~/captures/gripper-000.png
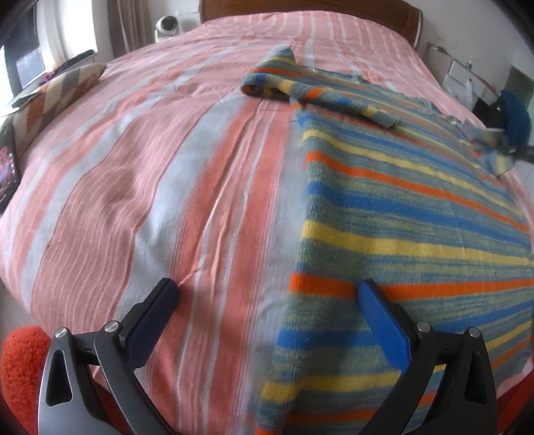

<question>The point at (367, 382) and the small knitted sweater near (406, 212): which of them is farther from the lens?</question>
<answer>small knitted sweater near (406, 212)</answer>
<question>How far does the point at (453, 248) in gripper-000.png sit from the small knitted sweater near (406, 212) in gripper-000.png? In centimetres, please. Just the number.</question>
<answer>5.5</answer>
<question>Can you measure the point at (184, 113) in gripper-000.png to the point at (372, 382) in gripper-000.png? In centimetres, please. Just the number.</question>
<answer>28.4</answer>
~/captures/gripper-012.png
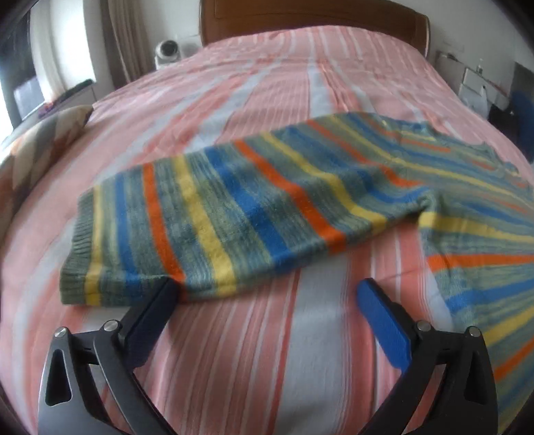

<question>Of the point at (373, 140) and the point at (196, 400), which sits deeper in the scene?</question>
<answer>point at (373, 140)</answer>
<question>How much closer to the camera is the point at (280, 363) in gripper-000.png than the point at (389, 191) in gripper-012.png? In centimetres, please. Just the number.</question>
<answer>4.5</answer>
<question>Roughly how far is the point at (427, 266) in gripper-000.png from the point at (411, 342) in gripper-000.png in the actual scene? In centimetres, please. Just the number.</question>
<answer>9.1</answer>
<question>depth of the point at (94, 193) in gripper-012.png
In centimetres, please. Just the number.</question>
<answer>13.9</answer>
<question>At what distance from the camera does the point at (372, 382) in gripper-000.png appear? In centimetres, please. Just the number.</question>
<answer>7.9</answer>
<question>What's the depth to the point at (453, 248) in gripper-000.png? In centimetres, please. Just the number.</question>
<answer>12.8</answer>
